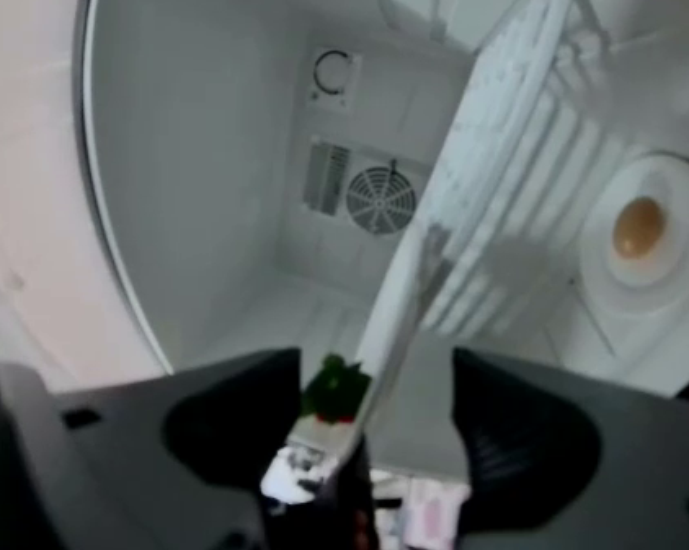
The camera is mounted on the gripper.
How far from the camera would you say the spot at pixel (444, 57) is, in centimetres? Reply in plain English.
In this image, the depth of the spot at pixel (444, 57) is roughly 16.2 cm.
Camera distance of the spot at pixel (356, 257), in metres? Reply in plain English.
The spot at pixel (356, 257) is at a depth of 0.330 m.
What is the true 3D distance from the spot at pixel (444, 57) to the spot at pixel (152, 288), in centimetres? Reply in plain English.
The actual distance between the spot at pixel (444, 57) and the spot at pixel (152, 288) is close to 32.4 cm.
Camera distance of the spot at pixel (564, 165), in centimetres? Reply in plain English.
Seen from the camera, the spot at pixel (564, 165) lies at a depth of 19.0 cm.
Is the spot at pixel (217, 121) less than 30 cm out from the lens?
yes
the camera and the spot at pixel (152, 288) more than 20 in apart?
no
